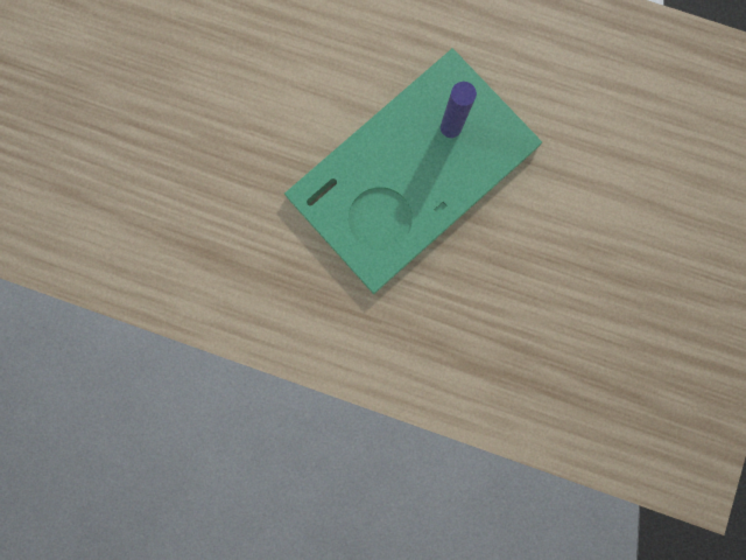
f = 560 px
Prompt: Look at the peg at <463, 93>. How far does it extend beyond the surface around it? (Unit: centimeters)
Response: 5.9 cm

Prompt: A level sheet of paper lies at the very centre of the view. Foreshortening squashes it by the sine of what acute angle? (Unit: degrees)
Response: 84 degrees

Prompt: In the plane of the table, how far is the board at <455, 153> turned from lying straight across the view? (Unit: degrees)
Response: 42 degrees

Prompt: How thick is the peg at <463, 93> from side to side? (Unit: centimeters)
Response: 1.7 cm

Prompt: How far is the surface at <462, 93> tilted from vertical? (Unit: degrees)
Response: 90 degrees

